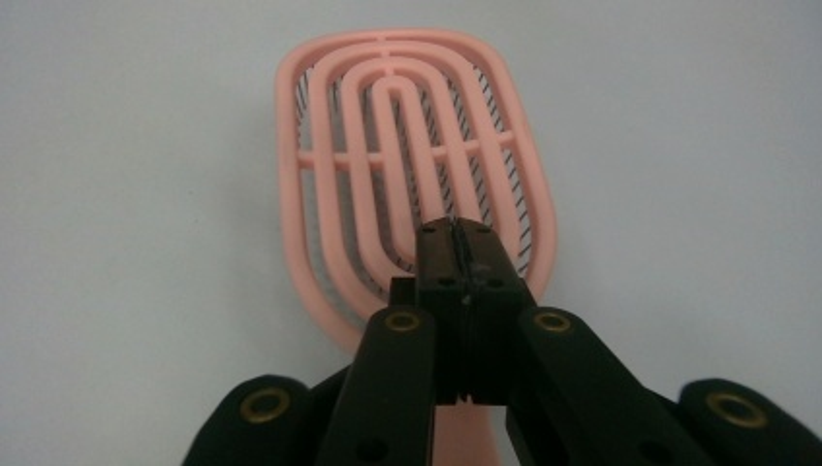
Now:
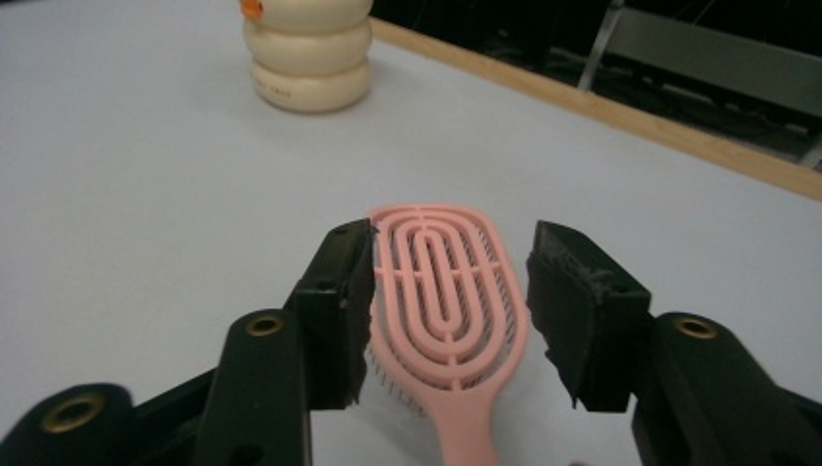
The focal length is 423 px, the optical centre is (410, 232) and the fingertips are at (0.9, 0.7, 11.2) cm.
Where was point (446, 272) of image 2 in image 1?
[424, 152]
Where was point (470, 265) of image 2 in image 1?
[463, 136]
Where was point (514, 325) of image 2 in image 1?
[532, 231]
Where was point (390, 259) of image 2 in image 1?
[328, 133]
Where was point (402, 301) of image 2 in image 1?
[348, 207]
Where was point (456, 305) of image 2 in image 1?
[438, 206]
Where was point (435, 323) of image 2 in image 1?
[401, 239]
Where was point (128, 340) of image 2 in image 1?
out of view
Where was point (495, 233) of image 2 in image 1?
[505, 78]
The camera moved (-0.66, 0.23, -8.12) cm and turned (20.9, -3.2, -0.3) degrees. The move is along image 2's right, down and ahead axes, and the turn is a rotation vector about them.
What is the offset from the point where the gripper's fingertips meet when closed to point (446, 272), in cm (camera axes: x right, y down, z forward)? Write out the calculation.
In image 1: (424, 152)
Lens distortion: small
Corrected for the turn = (424, 152) rotated by (-20.9, 3.2, 0.3) degrees = (448, 308)
Disparity in y = 308 − 272 = 36 px
Pixels from centre = 308 − 232 = 76 px
Depth = (focal length × move down − pixels from centre × move ahead) ÷ disparity = (423 × 0.23 − 76 × (-8.12)) ÷ 36 = (97.29 − (-617.12)) ÷ 36 = 714.41 ÷ 36 = 19.8 cm
Right of the camera = (x − centre x) × depth ÷ focal length = (446 − 410) × 19.8 ÷ 423 = 1.7 cm
Down from the camera = (y − centre y) × depth ÷ focal length = (272 − 232) × 19.8 ÷ 423 = 1.9 cm
Offset = (right, down, depth) − fingertips = (1.7, 1.9, 19.8) − (0.9, 0.7, 11.2) = (0.8, 1.2, 8.6) cm
Between the fingers? no
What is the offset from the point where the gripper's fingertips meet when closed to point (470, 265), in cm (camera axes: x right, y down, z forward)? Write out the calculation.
In image 1: (463, 136)
Lens distortion: small
Corrected for the turn = (463, 136) rotated by (-20.9, 3.2, 0.3) degrees = (487, 293)
Disparity in y = 293 − 265 = 28 px
Pixels from centre = 293 − 232 = 61 px
Depth = (focal length × move down − pixels from centre × move ahead) ÷ disparity = (423 × 0.23 − 61 × (-8.12)) ÷ 28 = (97.29 − (-495.32)) ÷ 28 = 592.61 ÷ 28 = 21.2 cm
Right of the camera = (x − centre x) × depth ÷ focal length = (470 − 410) × 21.2 ÷ 423 = 3.0 cm
Down from the camera = (y − centre y) × depth ÷ focal length = (265 − 232) × 21.2 ÷ 423 = 1.7 cm
Offset = (right, down, depth) − fingertips = (3.0, 1.7, 21.2) − (0.9, 0.7, 11.2) = (2.1, 1.0, 10.0) cm
Between the fingers? no
